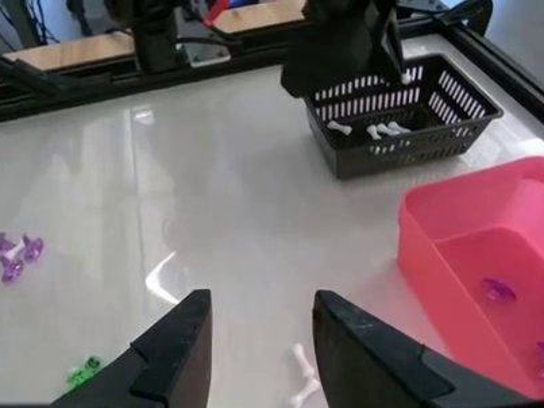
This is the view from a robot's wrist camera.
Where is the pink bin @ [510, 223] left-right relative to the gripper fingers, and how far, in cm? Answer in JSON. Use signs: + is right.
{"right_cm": 21.6}
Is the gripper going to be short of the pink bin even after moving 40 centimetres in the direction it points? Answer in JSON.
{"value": false}
